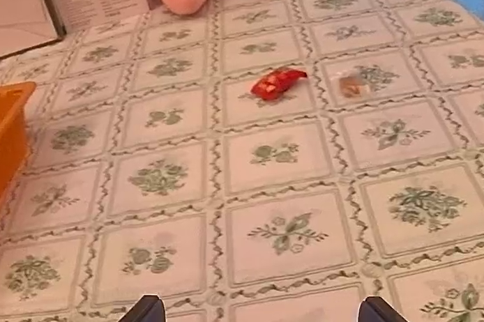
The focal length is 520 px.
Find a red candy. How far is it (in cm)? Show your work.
Location: (272, 85)
Endpoints: (257, 96), (296, 69)
Size in pixels = √((296 − 257)² + (96 − 69)²) = 47 px
Actual size ≈ 4.5 cm
Distance from the camera = focal length × actual size ÷ size in pixels = 520 × 4.5 ÷ 47 = 49.8 cm
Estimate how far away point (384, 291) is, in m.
0.311
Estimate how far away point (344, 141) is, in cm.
42.2
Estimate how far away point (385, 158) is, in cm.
39.7
